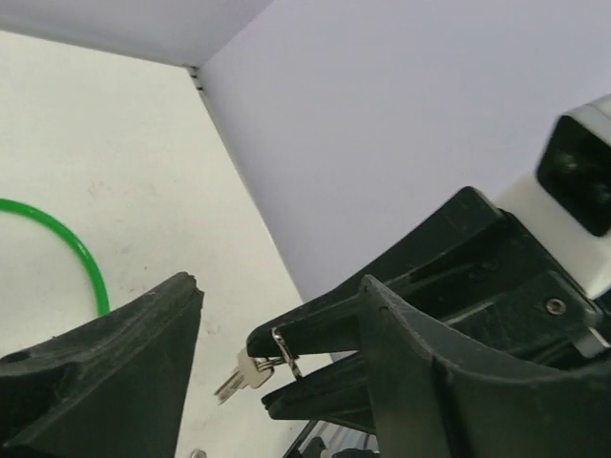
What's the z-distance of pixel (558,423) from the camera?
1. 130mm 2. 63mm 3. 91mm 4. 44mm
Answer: 4
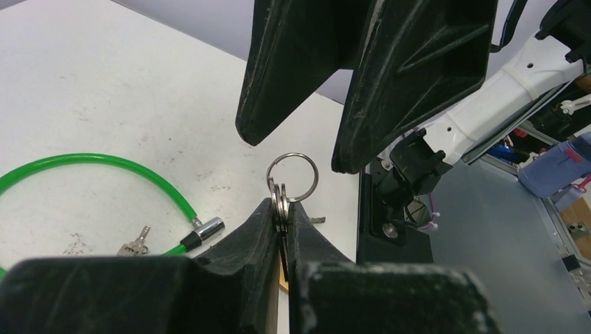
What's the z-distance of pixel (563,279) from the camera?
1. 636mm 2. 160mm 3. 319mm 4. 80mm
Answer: 1
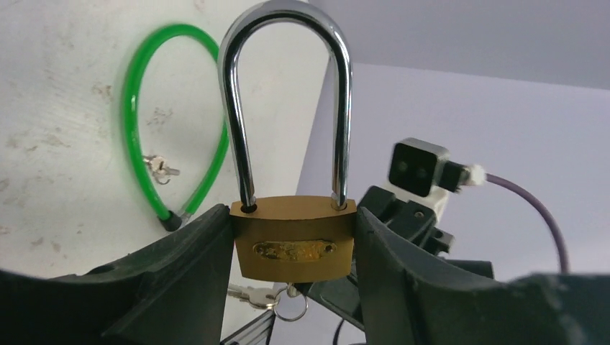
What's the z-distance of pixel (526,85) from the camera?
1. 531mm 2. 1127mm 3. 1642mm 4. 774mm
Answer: 4
